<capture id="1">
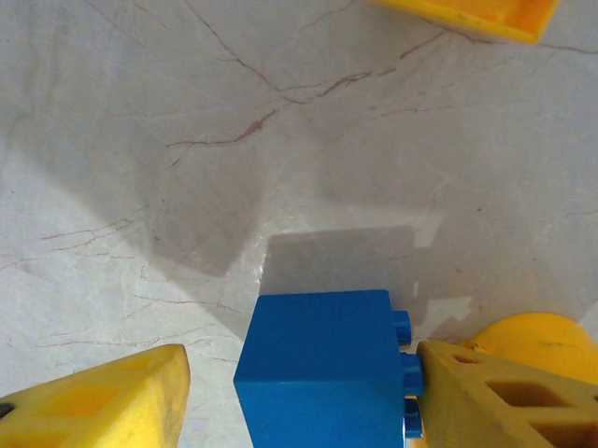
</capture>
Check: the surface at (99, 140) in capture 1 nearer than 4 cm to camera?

no

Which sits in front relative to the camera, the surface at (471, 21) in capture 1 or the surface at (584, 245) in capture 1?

It's the surface at (471, 21) in capture 1.

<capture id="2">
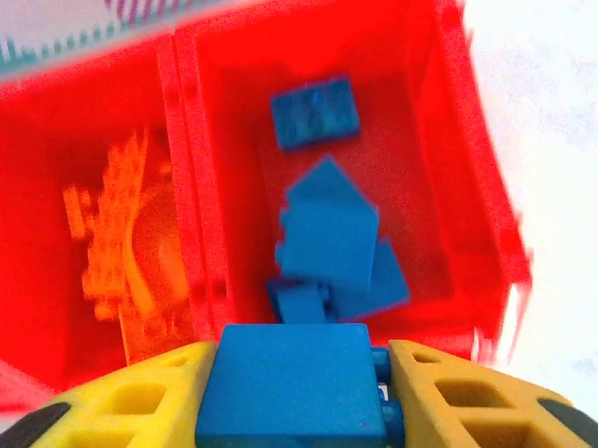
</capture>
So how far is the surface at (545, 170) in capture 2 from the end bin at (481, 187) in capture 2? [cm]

Estimated: 9.8 cm.

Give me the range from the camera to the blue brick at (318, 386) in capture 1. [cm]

I'd estimate 8.1 cm.

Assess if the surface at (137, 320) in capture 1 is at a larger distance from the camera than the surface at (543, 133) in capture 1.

yes

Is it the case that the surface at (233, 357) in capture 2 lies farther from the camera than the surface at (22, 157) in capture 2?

no

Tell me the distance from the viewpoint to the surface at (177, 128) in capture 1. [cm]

9.0 cm or so.

